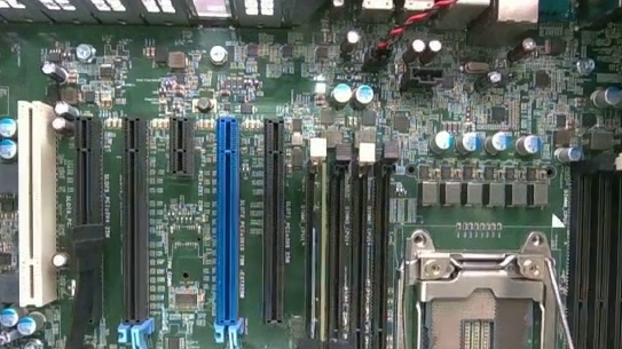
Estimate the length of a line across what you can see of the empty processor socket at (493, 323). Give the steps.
Actual size ≈ 6.7 cm
Edge pixels: (416, 323), (556, 323)
Apparent size = 556 − 416 = 140 px
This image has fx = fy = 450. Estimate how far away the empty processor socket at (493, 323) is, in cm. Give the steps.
Depth = focal length × actual size ÷ apparent size = 450 × 6.7 ÷ 140 = 21.5 cm
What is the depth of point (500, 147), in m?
0.200
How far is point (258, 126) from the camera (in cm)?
20.3
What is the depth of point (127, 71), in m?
0.200
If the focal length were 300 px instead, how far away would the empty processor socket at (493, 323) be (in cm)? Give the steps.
Depth = focal length × actual size ÷ apparent size = 300 × 6.7 ÷ 140 = 14.4 cm
